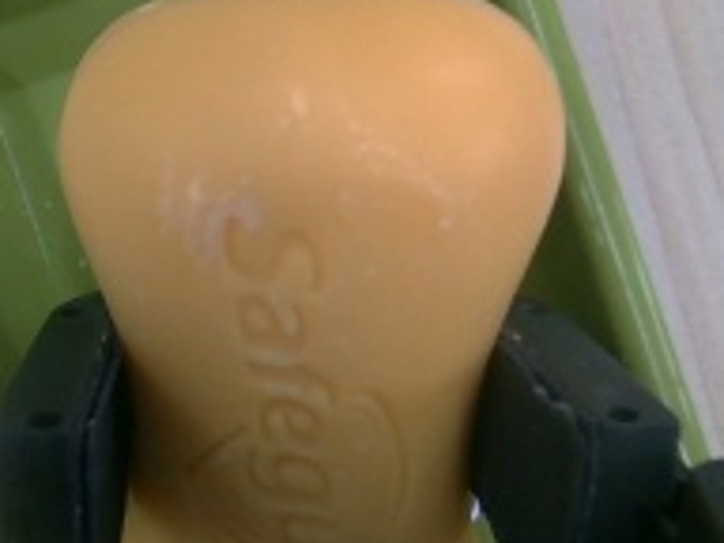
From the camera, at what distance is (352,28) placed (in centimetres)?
7.2

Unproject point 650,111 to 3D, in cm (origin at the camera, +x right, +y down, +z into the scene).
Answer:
(4.8, -2.7, 14.9)

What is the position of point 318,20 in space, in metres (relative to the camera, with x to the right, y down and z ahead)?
(-0.004, -0.022, 0.072)

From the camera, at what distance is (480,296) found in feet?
0.251

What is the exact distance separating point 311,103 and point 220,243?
14mm

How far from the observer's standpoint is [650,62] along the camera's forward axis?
15.0 cm

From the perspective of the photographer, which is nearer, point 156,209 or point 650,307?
point 156,209

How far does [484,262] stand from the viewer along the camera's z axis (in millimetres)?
75

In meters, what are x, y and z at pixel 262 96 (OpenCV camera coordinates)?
(-0.008, -0.014, 0.067)

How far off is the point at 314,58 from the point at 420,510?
0.140ft

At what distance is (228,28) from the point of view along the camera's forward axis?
0.231ft

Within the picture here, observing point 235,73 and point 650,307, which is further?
point 650,307

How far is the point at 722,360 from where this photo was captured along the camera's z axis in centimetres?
15.0

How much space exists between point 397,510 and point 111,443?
28 millimetres

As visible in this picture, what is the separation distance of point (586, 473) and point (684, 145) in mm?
95

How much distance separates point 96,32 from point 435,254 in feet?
0.241

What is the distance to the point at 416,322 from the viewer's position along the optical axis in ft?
0.238

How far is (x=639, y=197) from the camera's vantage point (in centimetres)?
14.8

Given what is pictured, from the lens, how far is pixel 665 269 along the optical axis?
0.488ft

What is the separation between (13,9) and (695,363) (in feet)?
0.404
